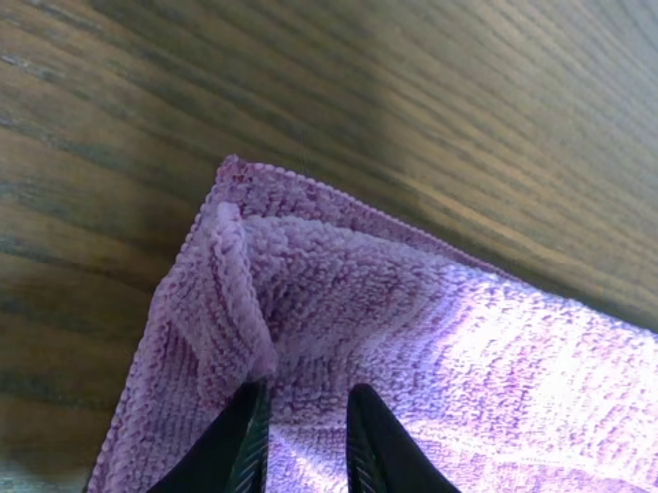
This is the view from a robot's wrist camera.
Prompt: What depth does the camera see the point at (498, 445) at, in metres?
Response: 0.152

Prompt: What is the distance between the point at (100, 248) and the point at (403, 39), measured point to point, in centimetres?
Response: 10.2

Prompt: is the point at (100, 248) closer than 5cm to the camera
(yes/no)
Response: No.

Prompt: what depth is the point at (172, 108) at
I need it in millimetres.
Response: 97

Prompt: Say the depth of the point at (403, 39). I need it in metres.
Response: 0.132

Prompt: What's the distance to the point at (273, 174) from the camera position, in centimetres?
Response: 10.8

